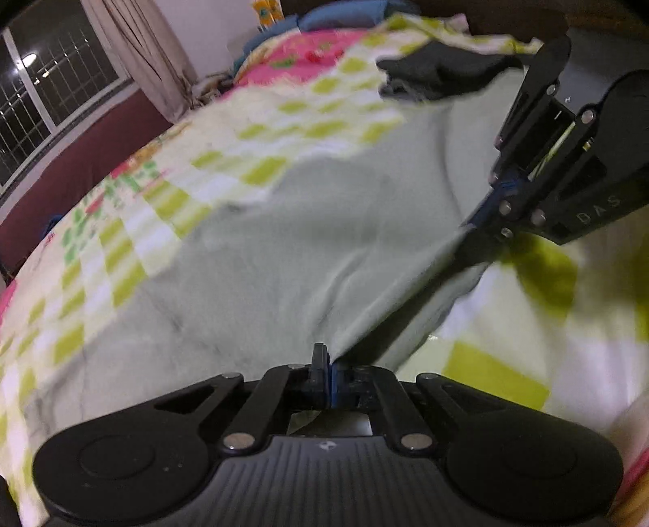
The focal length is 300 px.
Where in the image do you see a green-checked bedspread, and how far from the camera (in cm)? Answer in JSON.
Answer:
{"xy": [122, 243], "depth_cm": 38.8}

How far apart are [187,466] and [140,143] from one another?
2185 mm

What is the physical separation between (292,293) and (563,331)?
0.161 metres

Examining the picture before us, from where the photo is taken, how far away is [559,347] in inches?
4.62

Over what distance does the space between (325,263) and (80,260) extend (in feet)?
1.664

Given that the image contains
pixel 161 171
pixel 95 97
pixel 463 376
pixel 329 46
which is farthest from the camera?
pixel 95 97

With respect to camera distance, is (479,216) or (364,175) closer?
(479,216)

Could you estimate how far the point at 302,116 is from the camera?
0.521m

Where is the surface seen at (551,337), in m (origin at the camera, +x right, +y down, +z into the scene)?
(0.117, 0.029, 0.123)

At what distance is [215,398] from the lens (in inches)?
3.10

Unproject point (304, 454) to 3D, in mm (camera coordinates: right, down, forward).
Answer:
(-4, 37, 56)

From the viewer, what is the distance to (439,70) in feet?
1.097

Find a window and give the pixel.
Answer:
(49, 93)

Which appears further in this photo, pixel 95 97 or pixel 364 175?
pixel 95 97

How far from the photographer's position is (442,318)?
0.155m

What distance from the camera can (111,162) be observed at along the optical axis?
59.84 inches

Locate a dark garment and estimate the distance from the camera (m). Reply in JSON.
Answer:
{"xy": [438, 72], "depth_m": 0.336}

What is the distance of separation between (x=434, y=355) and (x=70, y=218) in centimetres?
114.1

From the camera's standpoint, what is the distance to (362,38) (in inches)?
24.60

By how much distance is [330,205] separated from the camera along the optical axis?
0.724ft
